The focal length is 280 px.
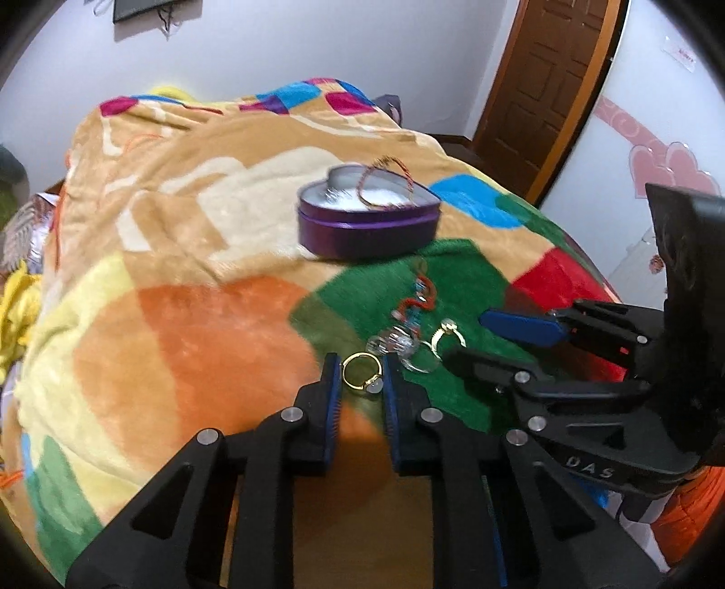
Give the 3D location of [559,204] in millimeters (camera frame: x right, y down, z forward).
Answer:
(838, -375, 926)

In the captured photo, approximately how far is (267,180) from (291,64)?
124.6 cm

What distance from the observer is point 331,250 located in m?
0.17

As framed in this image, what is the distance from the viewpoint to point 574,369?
145mm

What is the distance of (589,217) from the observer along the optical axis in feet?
2.66

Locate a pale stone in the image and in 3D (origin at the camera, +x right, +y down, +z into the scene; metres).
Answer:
(361,373), at (0.000, 0.037, 0.123)

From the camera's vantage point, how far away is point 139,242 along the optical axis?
0.513 ft

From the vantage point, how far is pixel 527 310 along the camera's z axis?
0.17 metres

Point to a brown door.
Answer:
(544, 77)

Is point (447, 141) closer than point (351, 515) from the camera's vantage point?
No

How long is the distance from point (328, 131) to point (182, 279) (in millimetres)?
259

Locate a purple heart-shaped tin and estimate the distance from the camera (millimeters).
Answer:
(368,219), 161 millimeters

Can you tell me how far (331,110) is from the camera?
0.56m

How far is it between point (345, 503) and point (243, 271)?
0.454ft

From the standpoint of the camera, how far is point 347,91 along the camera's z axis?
23.06 inches

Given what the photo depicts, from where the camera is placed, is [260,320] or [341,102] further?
[341,102]

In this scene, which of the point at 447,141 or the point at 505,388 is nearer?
the point at 505,388

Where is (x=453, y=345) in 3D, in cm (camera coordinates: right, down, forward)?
(4.7, 2.8, 13.8)

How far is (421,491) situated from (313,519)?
0.145 feet

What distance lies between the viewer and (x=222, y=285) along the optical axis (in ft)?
0.50
